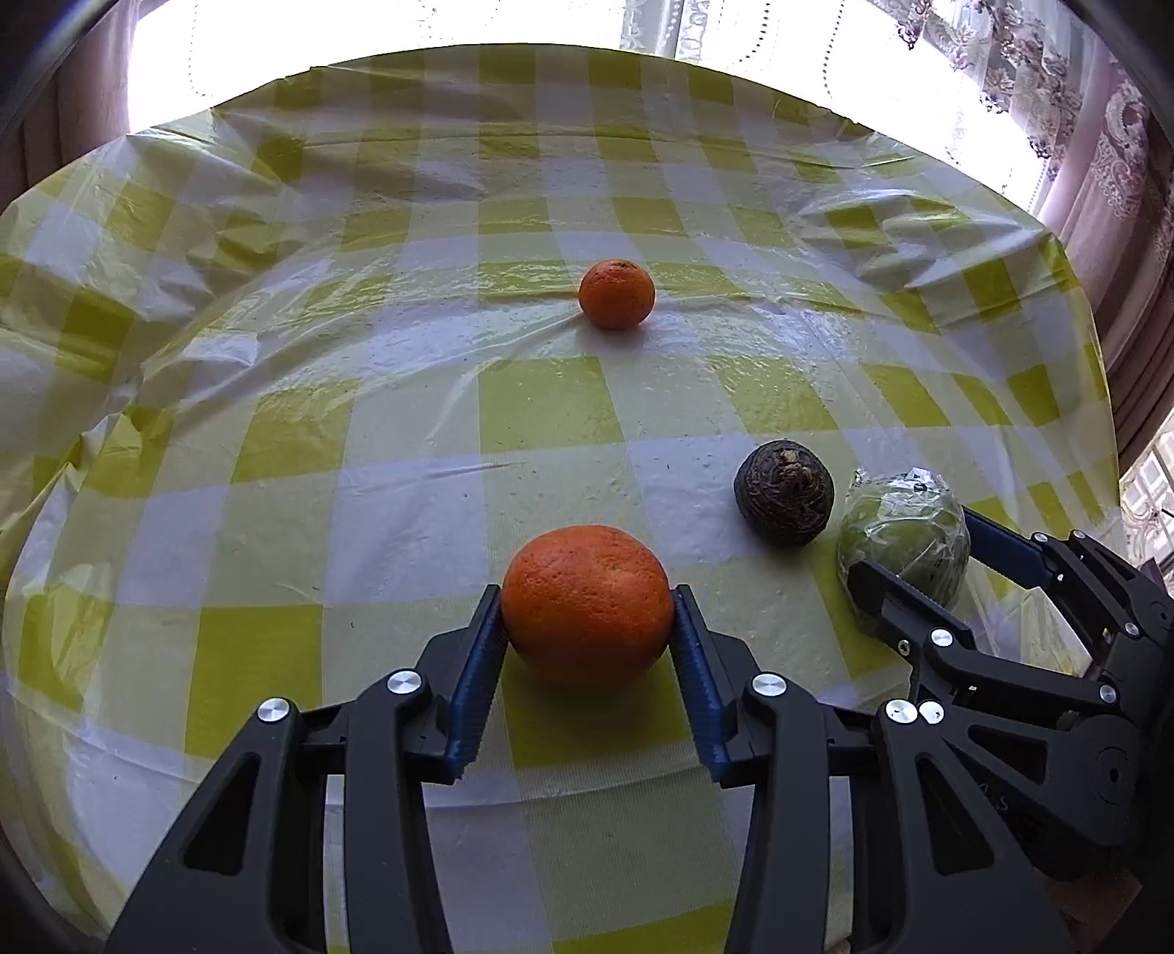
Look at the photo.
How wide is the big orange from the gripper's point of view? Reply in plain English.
About 0.040 m, judging by the image.
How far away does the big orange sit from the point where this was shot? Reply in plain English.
The depth is 0.097 m.
